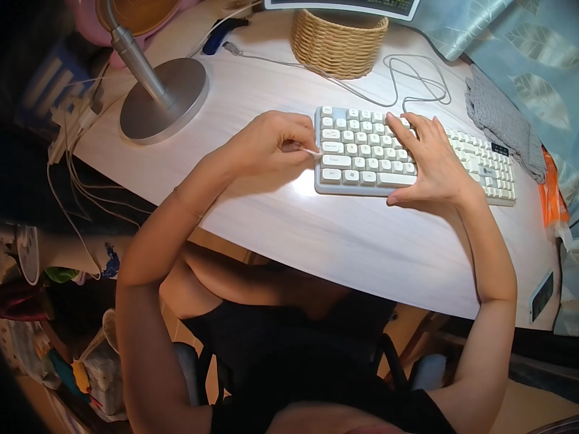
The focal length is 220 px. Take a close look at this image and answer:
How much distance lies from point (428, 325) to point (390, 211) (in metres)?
1.111

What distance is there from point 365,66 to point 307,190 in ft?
0.789

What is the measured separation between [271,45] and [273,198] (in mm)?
306

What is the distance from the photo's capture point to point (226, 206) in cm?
28.1

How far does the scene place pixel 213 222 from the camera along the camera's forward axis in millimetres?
278

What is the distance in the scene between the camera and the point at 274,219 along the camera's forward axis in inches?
11.03

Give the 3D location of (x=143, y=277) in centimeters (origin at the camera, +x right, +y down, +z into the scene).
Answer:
(-18.1, 7.3, 22.3)

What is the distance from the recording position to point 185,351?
1.098ft

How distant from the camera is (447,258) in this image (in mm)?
269

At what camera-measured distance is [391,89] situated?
0.316 meters

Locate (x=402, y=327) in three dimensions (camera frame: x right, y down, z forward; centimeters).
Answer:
(56.9, 58.5, 94.2)

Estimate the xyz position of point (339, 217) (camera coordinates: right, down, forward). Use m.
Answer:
(0.063, 0.000, 0.281)

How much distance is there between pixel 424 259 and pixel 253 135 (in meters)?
0.276

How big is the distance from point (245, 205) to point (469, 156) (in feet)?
1.202

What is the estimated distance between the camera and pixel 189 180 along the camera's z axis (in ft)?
0.773

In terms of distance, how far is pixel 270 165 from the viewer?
23.6 cm

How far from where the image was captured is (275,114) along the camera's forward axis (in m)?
0.224
